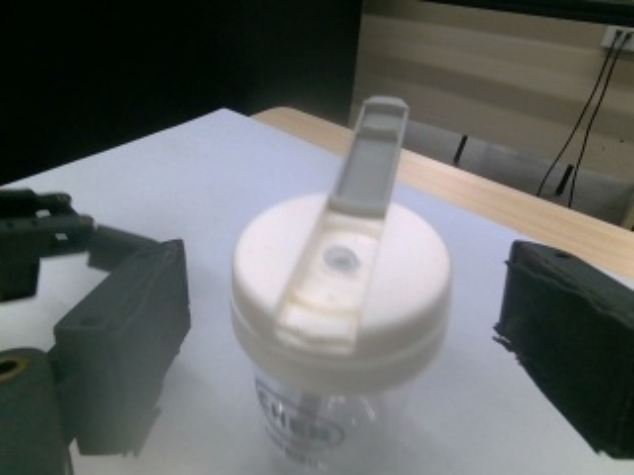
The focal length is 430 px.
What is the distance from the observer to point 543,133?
132.0cm

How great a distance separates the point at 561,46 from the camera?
3.887 feet

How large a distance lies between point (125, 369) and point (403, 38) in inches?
62.23

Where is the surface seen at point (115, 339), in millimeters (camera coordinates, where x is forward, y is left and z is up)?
(64, 30, -15)

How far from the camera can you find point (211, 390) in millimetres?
239

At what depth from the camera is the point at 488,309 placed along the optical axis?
287 mm

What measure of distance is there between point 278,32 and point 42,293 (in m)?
0.903

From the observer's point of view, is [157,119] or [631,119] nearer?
[157,119]

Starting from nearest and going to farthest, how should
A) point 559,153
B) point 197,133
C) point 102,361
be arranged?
1. point 102,361
2. point 197,133
3. point 559,153

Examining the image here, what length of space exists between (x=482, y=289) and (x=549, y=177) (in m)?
1.623

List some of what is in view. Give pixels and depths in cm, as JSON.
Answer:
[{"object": "cream lid", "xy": [343, 287], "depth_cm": 14.3}]

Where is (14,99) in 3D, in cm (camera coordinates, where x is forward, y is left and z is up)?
(63.8, 45.9, 21.0)

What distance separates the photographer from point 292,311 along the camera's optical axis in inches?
5.37

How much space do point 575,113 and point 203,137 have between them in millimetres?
1170

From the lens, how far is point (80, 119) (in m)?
0.730

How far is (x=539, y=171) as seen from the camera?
1738mm

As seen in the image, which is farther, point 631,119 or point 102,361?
point 631,119

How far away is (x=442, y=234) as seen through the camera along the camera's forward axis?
0.351 m
